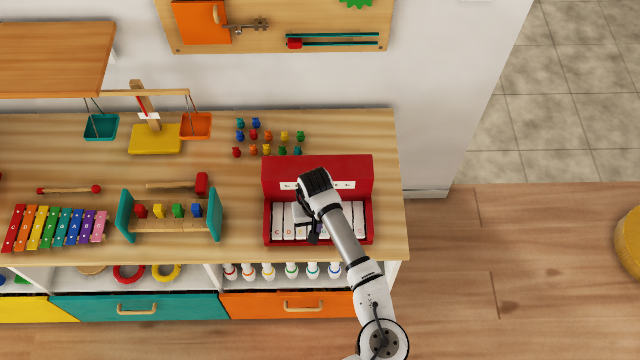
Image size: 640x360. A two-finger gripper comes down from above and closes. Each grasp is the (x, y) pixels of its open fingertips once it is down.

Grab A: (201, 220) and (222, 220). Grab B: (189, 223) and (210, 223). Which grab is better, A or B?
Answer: A

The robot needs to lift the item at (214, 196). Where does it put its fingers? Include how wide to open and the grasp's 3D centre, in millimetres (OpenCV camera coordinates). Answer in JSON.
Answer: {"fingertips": [[202, 208], [225, 211]], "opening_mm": 62, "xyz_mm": [-284, 81, 1339]}

